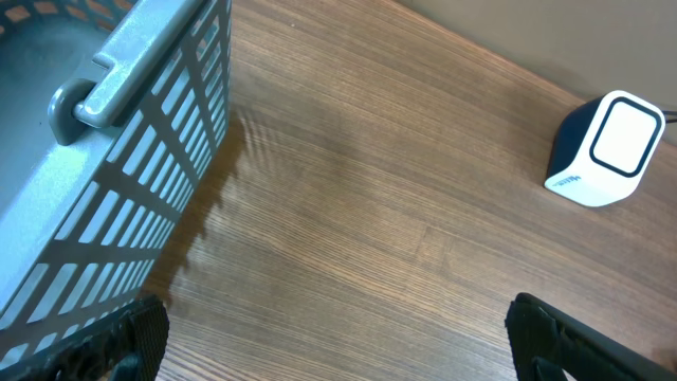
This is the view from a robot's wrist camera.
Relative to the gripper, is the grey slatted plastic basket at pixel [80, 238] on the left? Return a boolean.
true
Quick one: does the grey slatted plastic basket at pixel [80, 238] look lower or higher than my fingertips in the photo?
higher
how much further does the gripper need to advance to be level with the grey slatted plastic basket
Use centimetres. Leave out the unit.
5
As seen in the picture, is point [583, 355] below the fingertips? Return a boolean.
true
